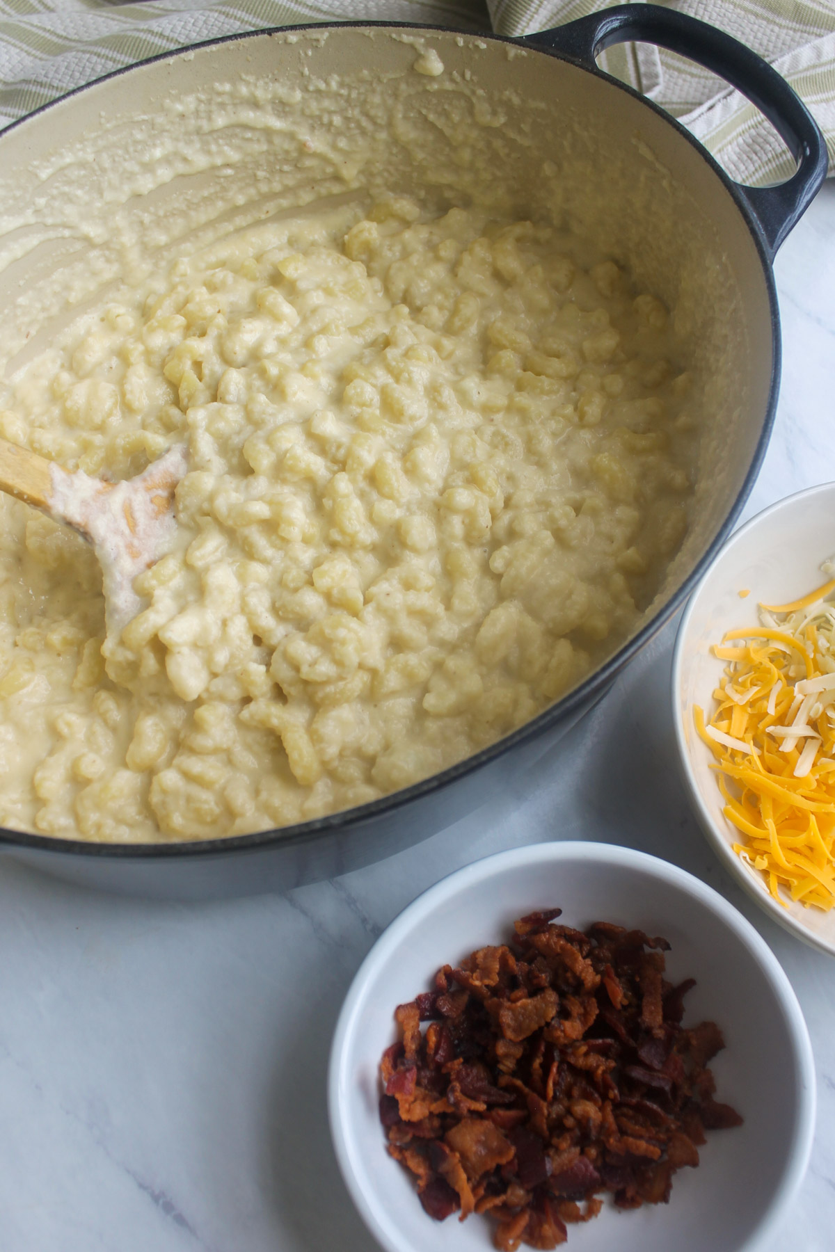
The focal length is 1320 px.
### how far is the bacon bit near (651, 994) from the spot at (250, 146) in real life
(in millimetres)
Straight line: 308 mm.

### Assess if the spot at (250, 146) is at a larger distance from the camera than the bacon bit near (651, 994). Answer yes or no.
Yes

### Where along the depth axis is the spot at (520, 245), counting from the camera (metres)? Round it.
Approximately 0.46 m.

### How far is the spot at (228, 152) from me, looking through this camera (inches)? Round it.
18 in.

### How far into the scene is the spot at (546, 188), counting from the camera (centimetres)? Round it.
It's 46 cm away.

